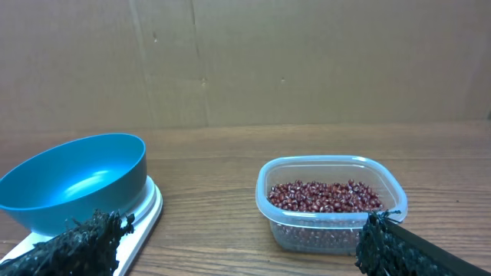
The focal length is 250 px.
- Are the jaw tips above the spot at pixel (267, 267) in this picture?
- Yes.
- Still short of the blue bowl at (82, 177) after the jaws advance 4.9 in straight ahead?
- yes
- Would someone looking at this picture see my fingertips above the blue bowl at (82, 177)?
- No.
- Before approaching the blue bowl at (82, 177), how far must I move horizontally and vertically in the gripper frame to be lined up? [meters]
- Aligning the claw with the blue bowl at (82, 177) in the gripper frame takes 0.250 m to the left and 0.144 m down.
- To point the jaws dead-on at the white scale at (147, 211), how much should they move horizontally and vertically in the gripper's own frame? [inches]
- Move the gripper 5.1 in to the left and 6.2 in down.
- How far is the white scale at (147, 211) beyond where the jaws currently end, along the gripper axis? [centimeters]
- Still 18.9 cm.
